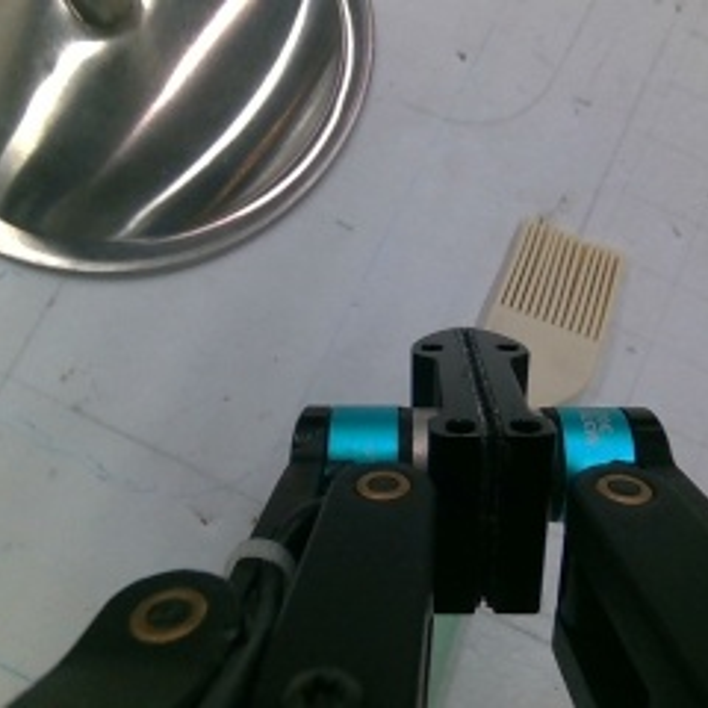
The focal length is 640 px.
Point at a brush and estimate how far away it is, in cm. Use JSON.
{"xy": [553, 302], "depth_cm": 17.7}
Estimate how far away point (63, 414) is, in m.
0.172
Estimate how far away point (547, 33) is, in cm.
19.6
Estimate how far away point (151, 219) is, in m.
0.177
